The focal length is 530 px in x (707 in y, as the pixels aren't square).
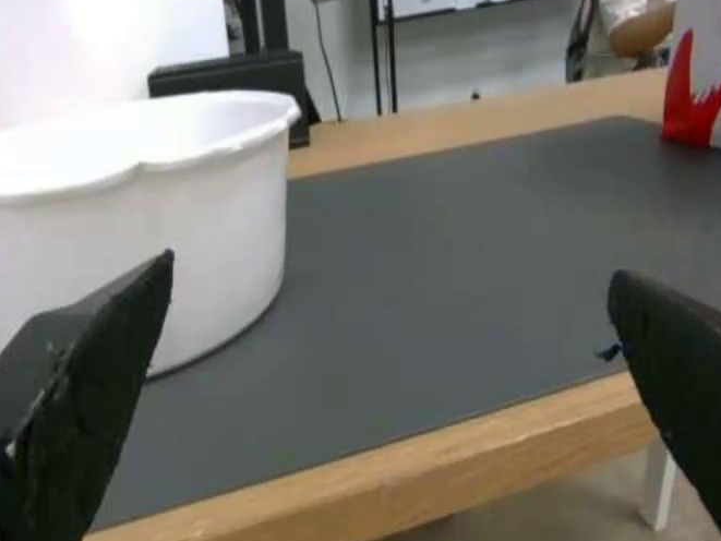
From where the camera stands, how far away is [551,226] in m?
0.428

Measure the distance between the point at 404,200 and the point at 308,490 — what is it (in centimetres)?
31.9

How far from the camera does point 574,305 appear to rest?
330 mm

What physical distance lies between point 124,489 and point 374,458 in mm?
113

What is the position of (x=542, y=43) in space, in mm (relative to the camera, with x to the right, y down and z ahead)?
(1099, -1030, 3231)

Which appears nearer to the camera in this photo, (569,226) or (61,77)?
(569,226)

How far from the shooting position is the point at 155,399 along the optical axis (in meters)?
0.286

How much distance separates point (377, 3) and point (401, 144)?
211.7cm

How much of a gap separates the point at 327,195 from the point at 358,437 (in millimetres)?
316

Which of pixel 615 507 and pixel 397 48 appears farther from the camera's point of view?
pixel 397 48

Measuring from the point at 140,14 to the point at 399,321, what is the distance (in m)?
0.615

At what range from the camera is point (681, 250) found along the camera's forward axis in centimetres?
37.6

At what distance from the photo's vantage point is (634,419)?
25.5 centimetres

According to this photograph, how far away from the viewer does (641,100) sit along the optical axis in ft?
2.526

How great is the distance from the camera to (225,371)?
304 mm

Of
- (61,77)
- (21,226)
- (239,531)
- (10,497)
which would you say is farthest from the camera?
(61,77)

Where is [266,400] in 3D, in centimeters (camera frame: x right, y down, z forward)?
(-5.0, 5.2, 27.8)

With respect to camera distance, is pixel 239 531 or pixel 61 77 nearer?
pixel 239 531

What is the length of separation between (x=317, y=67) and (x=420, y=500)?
2.830 metres

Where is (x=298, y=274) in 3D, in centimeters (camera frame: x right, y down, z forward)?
(-4.7, 0.2, 39.7)

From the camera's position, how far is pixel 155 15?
75.5 centimetres

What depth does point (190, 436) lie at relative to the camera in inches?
10.27

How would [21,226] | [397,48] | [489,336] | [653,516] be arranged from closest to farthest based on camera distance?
[21,226]
[489,336]
[653,516]
[397,48]
